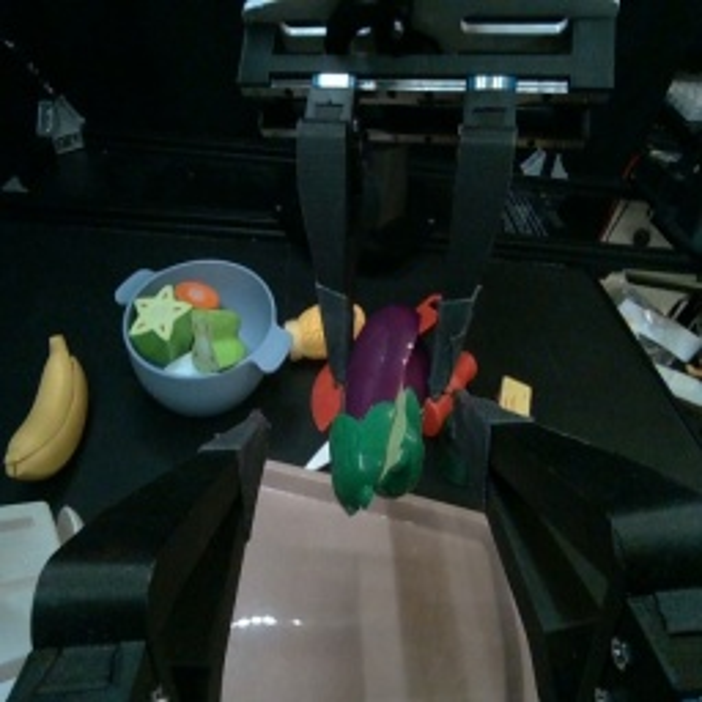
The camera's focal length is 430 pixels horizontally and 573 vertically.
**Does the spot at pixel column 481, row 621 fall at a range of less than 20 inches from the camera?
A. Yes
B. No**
A

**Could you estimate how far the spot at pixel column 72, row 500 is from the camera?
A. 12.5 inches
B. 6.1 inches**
A

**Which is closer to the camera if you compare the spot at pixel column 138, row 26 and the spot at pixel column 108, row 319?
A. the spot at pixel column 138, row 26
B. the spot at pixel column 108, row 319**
B

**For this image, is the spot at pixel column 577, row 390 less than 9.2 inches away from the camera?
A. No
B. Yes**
A

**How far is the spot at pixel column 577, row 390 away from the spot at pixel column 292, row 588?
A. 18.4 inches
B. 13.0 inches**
B

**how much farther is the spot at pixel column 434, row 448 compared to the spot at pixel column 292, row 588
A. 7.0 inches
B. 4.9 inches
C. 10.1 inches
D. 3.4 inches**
D

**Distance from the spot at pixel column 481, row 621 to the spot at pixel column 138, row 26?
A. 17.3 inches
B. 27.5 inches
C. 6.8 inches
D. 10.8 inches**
B

